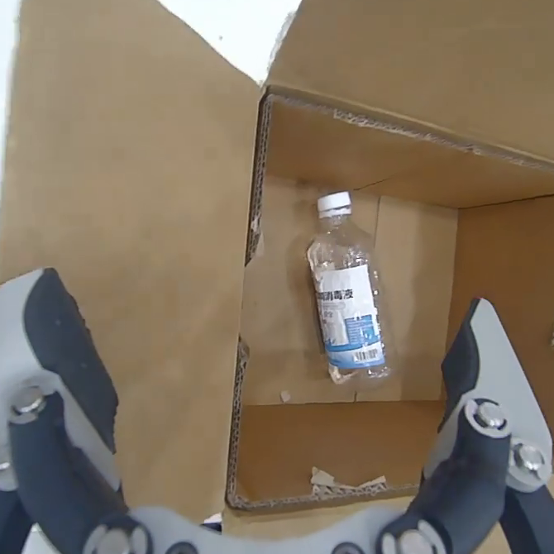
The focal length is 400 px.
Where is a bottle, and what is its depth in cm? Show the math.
Pixel: (340, 260)
Opposite edges: (315, 294), (380, 283)
Apparent span = √((380 − 315)² + (294 − 283)²) = 66 px
Physical span ≈ 6.0 cm
Distance = focal length × physical span ÷ apparent span = 400 × 6.0 ÷ 66 = 36.4 cm
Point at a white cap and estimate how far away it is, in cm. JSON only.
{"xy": [333, 205], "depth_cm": 36.7}
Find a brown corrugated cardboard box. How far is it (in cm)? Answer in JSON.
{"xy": [479, 59], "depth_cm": 19.2}
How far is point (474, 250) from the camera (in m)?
0.432
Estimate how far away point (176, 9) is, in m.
0.343
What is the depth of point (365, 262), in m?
0.370
